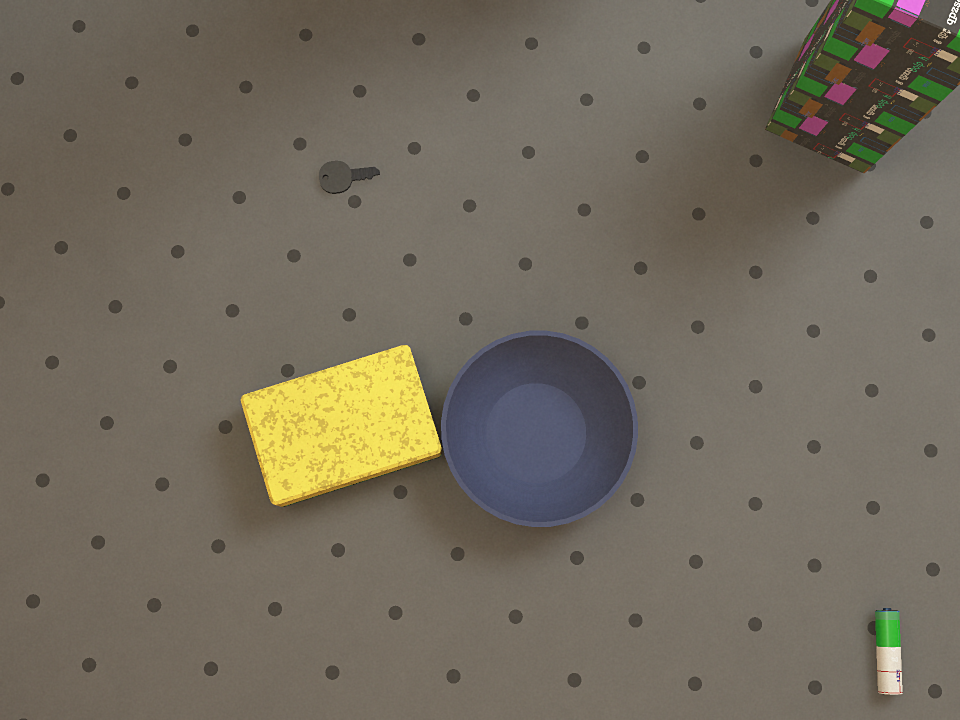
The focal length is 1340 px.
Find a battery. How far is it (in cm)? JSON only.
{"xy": [888, 651], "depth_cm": 80.8}
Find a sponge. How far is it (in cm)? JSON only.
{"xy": [341, 426], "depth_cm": 79.9}
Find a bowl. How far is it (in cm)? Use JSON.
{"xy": [539, 428], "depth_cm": 83.4}
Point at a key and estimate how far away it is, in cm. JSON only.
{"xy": [343, 176], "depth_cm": 85.6}
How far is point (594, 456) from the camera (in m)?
0.826
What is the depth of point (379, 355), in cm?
80.6
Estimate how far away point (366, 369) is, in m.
0.804
